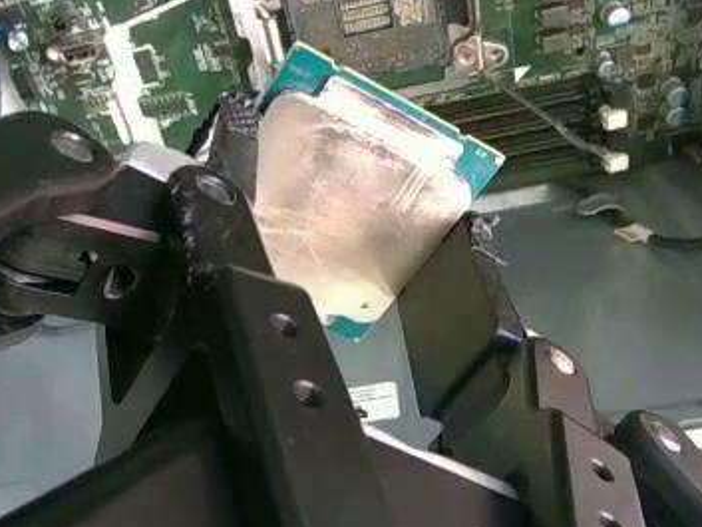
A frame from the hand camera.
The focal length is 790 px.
**Question:** i need the depth for the spot at [645, 203]
In cm, please.
**Answer:** 32.6

**Question:** Depth estimate for the spot at [158, 187], please. In cm, please.
**Answer:** 11.5

**Question:** I want to know how far the spot at [207, 382] is from the camera. In cm, please.
**Answer:** 8.9

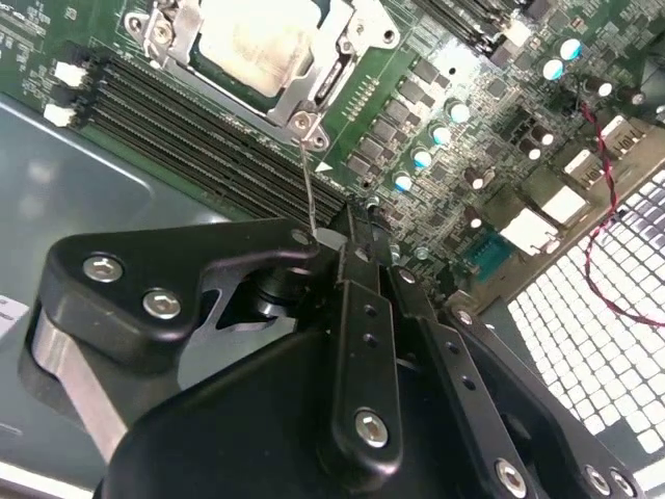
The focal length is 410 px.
**Question:** i need the depth for the spot at [37, 365]
In cm, please.
**Answer:** 7.5

**Question:** Depth estimate for the spot at [205, 410], please. In cm, please.
**Answer:** 6.0

**Question:** I want to know how far the spot at [623, 405] is from the camera. In cm, please.
**Answer:** 13.3

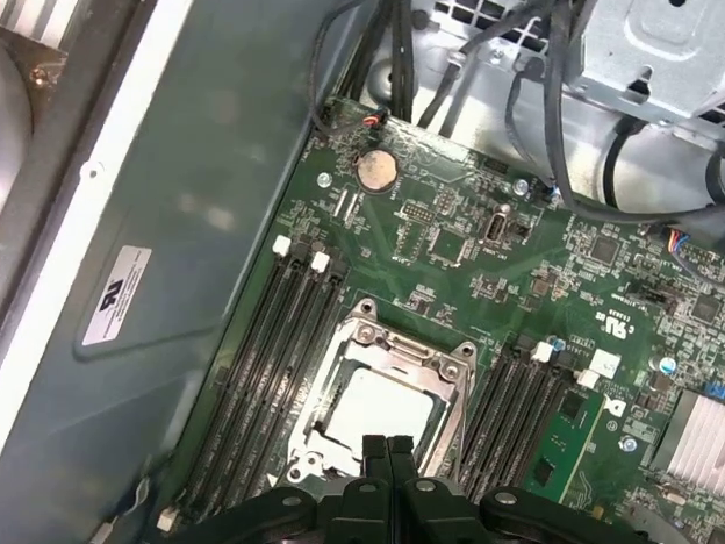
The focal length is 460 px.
**Question:** i need the depth for the spot at [212, 300]
In cm, please.
**Answer:** 20.8

**Question:** Depth estimate for the spot at [210, 272], please. In cm, please.
**Answer:** 19.3

**Question:** I want to know how far the spot at [425, 480] is from the camera. In cm, please.
**Answer:** 11.8

